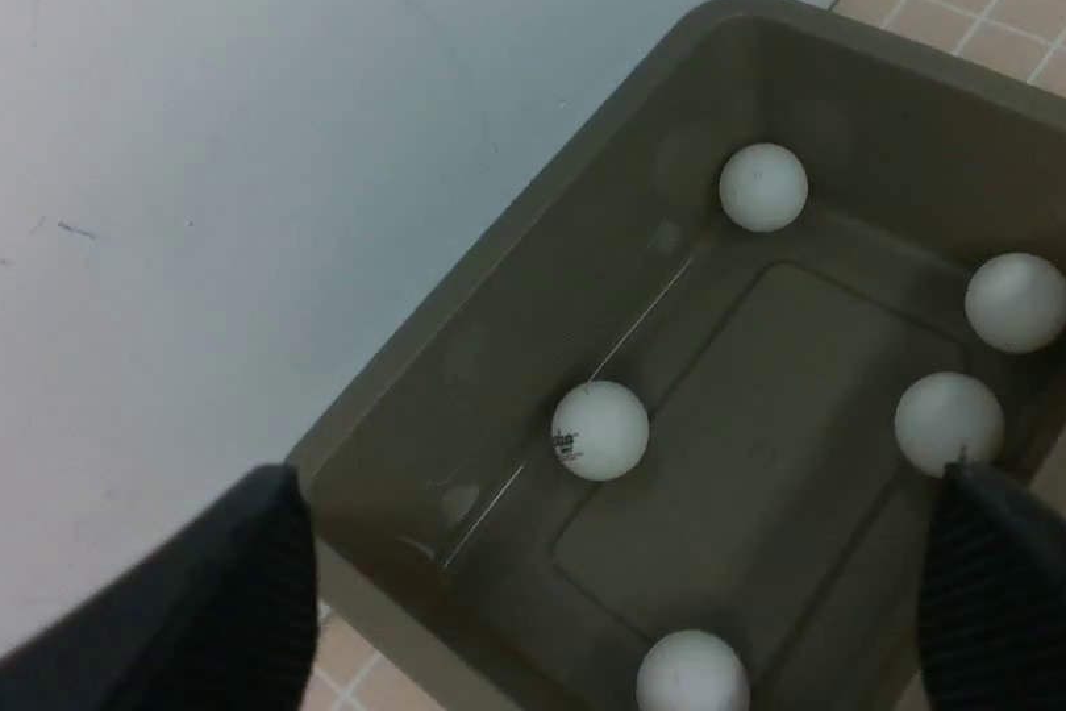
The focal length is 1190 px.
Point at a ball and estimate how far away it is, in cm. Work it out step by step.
Pixel: (762, 182)
Opposite edges: (763, 142), (763, 232)
Span in pixels = 232 - 142 = 90 px
Physical span ≈ 4.0 cm
Depth = focal length × physical span / span in pixels = 1190 × 4.0 / 90 = 52.9 cm
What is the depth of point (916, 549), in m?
0.452
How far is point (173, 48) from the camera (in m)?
0.308
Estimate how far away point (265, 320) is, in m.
0.385
